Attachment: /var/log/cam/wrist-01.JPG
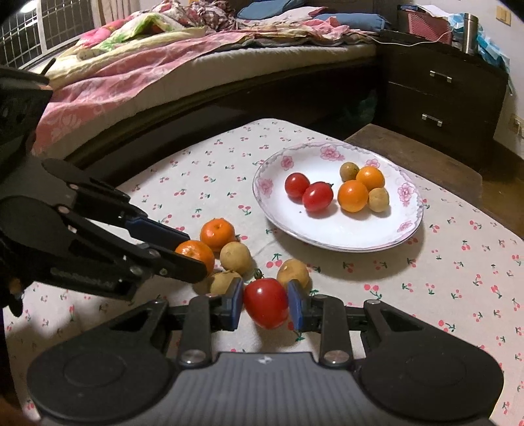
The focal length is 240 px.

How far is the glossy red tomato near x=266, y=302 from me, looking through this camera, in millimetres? about 137 millimetres
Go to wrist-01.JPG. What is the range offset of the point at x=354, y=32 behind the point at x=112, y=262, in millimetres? about 514 millimetres
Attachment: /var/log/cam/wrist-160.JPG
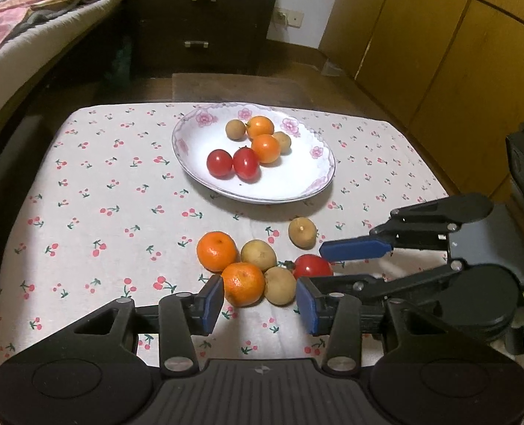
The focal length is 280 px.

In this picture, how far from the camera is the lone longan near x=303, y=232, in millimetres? about 244 millimetres
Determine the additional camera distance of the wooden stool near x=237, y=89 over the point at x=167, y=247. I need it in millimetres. about 252 millimetres
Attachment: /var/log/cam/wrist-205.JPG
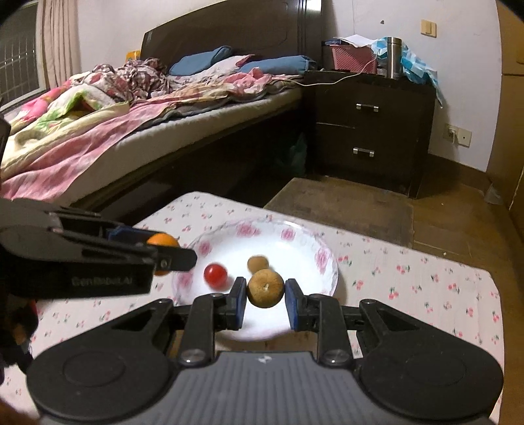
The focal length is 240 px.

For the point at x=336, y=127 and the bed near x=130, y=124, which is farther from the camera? the point at x=336, y=127
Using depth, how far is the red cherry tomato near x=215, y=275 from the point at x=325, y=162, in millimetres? about 902 millimetres
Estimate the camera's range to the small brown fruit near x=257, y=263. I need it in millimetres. about 277 millimetres
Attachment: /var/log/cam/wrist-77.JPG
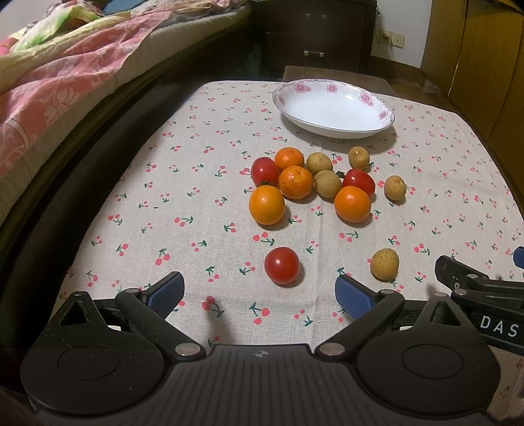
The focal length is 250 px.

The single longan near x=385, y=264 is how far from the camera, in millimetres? about 178 millimetres
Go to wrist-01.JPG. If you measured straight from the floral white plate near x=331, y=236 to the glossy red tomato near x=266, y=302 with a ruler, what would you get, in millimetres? about 115 millimetres
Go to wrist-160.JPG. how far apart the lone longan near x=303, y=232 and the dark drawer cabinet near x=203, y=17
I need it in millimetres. about 956 millimetres
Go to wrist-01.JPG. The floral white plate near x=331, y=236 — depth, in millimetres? about 228 millimetres
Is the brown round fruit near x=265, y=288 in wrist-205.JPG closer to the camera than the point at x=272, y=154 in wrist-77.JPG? yes
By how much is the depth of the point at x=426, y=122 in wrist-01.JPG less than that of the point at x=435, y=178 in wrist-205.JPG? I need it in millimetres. 303 millimetres
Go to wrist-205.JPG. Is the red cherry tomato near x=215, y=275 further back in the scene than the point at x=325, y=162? no
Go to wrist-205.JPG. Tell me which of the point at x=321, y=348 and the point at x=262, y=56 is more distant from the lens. the point at x=262, y=56
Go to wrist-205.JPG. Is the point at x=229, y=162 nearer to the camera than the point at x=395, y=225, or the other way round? the point at x=395, y=225
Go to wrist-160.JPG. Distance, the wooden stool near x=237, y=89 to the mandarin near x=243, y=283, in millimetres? about 399 millimetres
